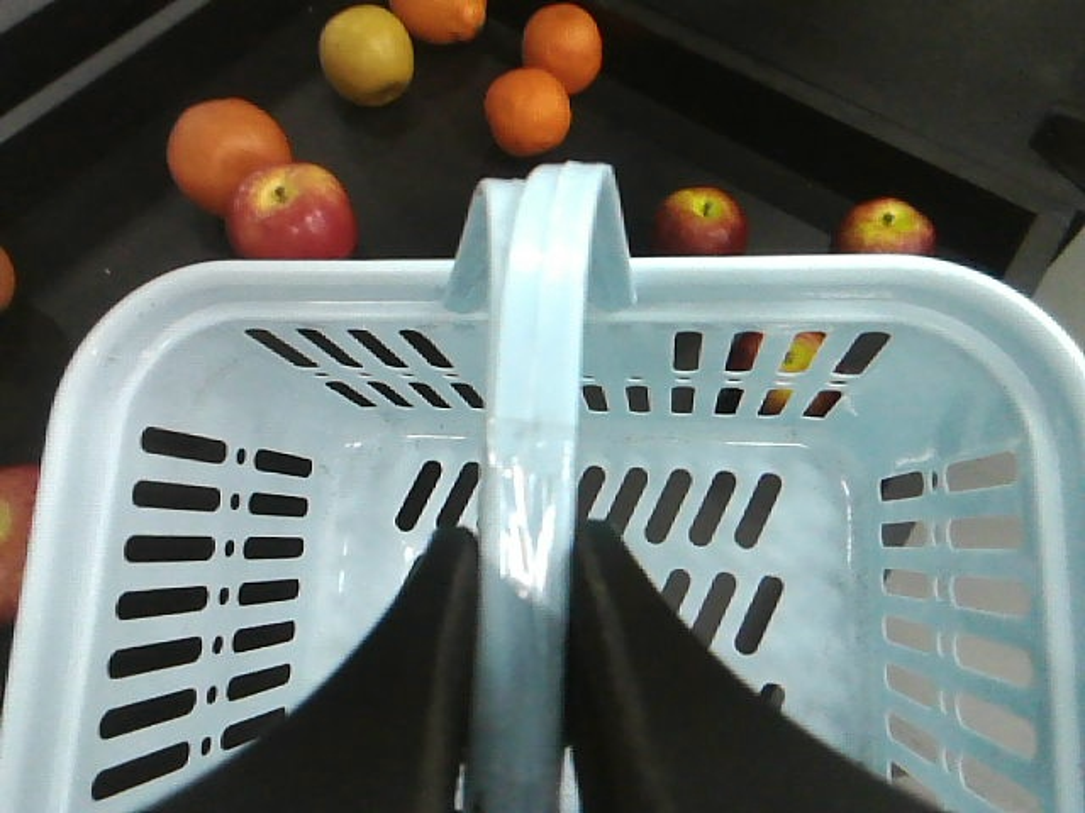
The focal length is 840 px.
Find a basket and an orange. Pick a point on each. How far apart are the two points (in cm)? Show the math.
Basket: at (856, 515), depth ≈ 32.2 cm
Orange: at (224, 139), depth ≈ 62.4 cm
Difference across the image ≈ 41.6 cm
Depth difference = 62.4 − 32.2 = 30.2 cm
Straight-line distance = √(difference across the image² + depth difference²) = √(41.6² + 30.2²) = 51.4 cm
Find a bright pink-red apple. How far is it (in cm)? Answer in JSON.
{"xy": [884, 224], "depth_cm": 58.4}
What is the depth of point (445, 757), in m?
0.066
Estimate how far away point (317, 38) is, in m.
0.779
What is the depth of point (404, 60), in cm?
71.7
